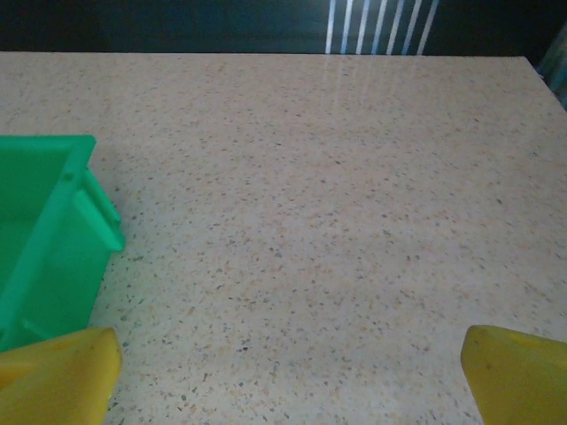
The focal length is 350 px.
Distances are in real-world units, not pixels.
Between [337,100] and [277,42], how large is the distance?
0.385ft

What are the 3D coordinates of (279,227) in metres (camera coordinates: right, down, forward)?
(-0.004, 0.008, 0.268)

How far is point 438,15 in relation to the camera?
383 mm

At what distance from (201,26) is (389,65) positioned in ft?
0.731

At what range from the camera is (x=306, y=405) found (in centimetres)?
19.5

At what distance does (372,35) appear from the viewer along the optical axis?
0.403 meters

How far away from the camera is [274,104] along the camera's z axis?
1.178ft

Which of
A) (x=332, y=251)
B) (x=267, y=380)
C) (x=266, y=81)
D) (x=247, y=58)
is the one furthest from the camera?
(x=247, y=58)

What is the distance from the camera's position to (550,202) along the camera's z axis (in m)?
0.284

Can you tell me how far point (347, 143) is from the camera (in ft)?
1.062

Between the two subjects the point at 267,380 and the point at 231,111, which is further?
the point at 231,111

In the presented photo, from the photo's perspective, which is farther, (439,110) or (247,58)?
(247,58)

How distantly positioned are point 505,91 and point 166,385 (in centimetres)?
42.7

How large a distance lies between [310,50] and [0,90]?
0.347 metres

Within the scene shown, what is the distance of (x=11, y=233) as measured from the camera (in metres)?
0.258

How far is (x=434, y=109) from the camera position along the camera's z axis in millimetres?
356

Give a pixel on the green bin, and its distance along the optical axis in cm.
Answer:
(44, 239), 16.8 cm

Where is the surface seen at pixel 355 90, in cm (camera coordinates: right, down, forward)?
(7.7, -13.6, 37.4)
